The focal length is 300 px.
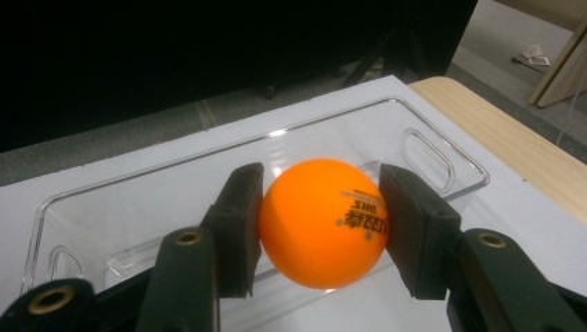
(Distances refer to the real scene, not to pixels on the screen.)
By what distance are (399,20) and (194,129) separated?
3.179 feet

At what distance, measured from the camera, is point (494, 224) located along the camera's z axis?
242mm

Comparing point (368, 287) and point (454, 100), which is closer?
point (368, 287)

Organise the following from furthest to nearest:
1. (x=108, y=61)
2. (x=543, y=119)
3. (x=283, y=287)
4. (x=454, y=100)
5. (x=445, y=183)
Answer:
1. (x=543, y=119)
2. (x=108, y=61)
3. (x=454, y=100)
4. (x=445, y=183)
5. (x=283, y=287)

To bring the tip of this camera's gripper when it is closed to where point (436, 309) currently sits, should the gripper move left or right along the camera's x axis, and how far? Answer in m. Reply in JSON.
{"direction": "right", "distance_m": 0.088}

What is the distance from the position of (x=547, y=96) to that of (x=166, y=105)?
5.532 feet

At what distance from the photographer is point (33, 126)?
103.3 cm

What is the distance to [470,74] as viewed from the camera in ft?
5.36

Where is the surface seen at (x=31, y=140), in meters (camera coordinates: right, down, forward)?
(-0.929, -0.094, 1.060)

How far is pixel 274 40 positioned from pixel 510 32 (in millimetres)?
1671

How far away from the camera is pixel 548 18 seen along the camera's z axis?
49.20 inches

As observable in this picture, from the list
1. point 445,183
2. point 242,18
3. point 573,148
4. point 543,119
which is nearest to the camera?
point 445,183

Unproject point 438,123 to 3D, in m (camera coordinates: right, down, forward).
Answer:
(0.159, -0.047, 0.327)

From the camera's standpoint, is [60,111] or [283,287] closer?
[283,287]

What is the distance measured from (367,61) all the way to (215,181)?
1252mm

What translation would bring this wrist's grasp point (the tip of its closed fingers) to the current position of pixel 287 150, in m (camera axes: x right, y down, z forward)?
(-0.013, -0.021, 0.118)

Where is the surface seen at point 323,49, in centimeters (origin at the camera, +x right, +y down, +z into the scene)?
(14.2, -54.1, 137.5)

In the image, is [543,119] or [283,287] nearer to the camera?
[283,287]

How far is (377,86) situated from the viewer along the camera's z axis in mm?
379

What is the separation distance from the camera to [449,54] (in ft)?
3.98

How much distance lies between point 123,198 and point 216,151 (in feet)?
0.23

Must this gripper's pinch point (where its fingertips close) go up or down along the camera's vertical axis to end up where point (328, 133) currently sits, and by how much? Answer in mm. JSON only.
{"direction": "up", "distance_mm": 35}

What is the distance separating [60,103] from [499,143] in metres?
1.24

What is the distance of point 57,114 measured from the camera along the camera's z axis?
3.398 feet

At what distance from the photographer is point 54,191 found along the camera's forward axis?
27.1 centimetres

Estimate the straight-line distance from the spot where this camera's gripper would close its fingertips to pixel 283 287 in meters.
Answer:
0.12

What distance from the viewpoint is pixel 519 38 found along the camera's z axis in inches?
73.69
